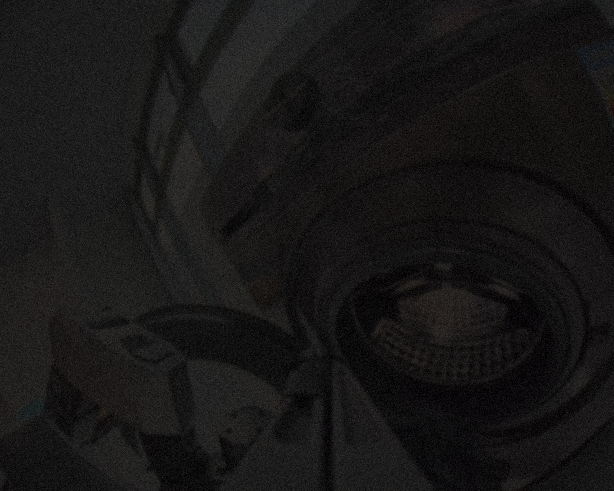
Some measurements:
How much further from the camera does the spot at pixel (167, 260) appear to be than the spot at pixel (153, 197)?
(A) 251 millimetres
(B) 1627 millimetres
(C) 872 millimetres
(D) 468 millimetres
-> C
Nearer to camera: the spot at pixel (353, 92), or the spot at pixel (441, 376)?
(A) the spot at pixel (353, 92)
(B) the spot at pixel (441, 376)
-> A
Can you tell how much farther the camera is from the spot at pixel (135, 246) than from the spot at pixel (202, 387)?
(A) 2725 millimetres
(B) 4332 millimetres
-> A
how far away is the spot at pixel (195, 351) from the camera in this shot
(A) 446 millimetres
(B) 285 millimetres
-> B
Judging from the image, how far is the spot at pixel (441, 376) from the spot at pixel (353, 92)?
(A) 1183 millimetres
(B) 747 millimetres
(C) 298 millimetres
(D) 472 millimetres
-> D
